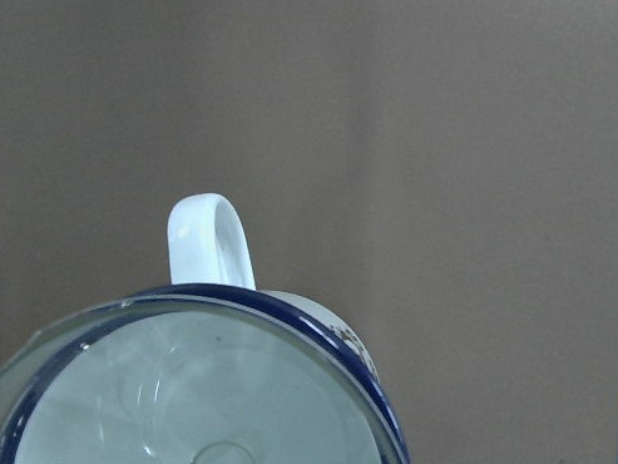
<question>What distance separates the surface at <474, 310> from the surface at <103, 121>?
(A) 11.7 cm (B) 18.0 cm</question>
<answer>(B)</answer>
<question>Give me the range from the camera to the surface at <312, 5>.
(A) 25.2 cm (B) 13.5 cm</question>
<answer>(A)</answer>
<question>Depth of the surface at <529, 19> from the viewer?
(A) 24.2 cm (B) 47.4 cm (C) 12.4 cm</question>
<answer>(A)</answer>
